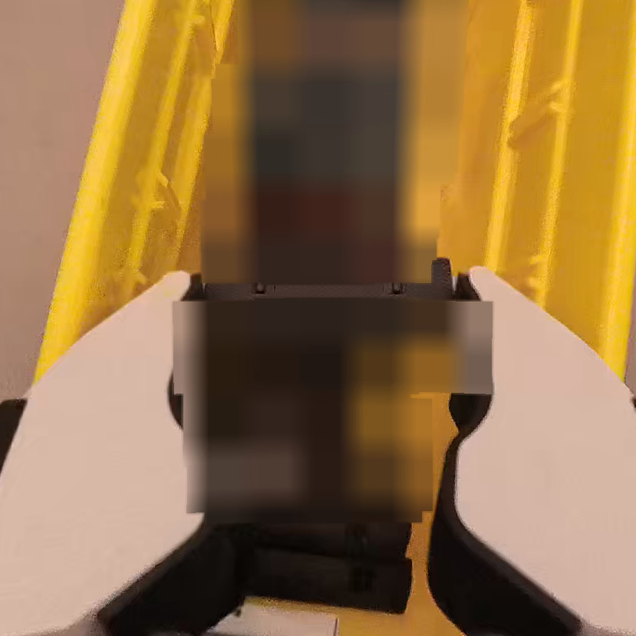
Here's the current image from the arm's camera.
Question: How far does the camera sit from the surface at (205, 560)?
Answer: 7.2 centimetres

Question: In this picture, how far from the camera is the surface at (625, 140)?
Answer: 13.0 centimetres

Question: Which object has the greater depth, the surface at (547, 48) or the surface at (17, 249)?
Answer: the surface at (17, 249)

